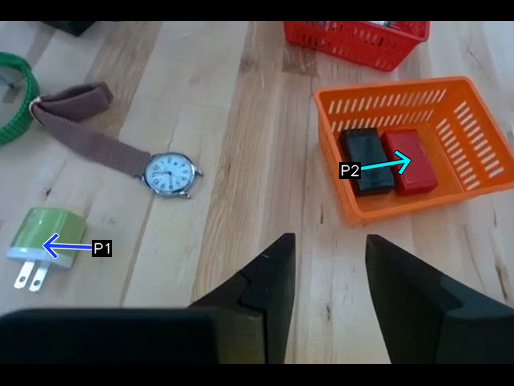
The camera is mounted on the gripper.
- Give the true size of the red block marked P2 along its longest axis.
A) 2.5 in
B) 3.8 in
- A
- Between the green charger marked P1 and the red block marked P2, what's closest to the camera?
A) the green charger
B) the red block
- A
